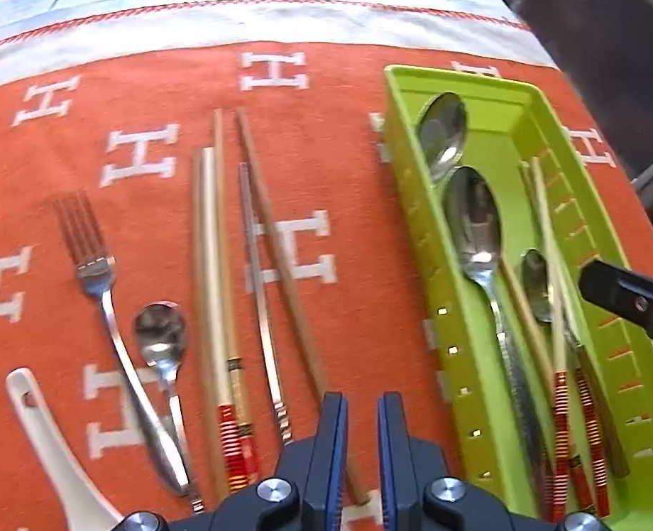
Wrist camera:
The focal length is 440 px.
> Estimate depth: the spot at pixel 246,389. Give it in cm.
19.4 centimeters
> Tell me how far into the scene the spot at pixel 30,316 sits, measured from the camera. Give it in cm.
19.2 centimeters
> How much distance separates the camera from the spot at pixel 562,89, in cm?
35.5 centimeters
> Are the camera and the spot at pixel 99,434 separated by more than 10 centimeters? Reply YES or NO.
YES
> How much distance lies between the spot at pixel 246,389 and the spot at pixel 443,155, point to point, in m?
0.179 meters
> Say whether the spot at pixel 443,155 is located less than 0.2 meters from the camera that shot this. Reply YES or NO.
NO
